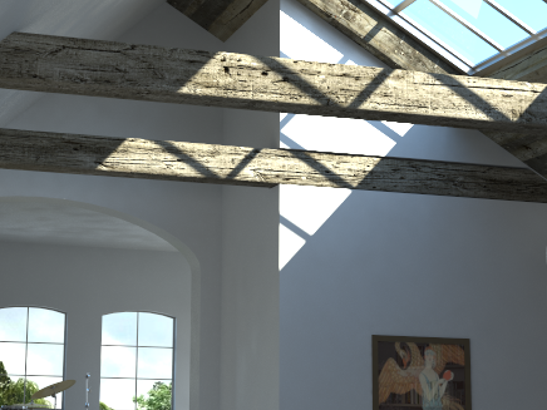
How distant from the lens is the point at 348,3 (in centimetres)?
797

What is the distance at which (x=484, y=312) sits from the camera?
8075 mm

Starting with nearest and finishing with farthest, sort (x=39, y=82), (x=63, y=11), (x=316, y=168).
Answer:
1. (x=39, y=82)
2. (x=63, y=11)
3. (x=316, y=168)

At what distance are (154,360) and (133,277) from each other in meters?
1.07

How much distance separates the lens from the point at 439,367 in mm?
7879

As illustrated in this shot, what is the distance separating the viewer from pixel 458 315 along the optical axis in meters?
8.00

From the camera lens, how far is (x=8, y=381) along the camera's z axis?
13146 millimetres

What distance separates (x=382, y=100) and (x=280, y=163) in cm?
199

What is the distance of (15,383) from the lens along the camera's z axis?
43.2 feet

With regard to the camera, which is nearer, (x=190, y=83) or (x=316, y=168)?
(x=190, y=83)

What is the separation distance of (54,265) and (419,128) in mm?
6627

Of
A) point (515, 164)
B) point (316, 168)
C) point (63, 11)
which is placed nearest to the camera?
point (63, 11)

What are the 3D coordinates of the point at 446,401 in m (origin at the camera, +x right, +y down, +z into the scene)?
(1.17, 1.35, 7.85)

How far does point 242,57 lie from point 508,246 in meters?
3.37

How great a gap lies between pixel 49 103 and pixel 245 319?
2251 mm

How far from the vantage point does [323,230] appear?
7.74 m

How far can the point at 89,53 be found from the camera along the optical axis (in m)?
5.30

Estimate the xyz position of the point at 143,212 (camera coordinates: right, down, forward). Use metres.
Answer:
(-1.01, 0.06, 8.63)

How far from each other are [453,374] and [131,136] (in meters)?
3.01

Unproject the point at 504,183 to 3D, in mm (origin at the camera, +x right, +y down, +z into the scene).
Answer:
(1656, -154, 8328)

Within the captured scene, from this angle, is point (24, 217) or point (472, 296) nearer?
point (472, 296)

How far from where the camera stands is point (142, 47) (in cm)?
540

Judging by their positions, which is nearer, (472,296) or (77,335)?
(472,296)
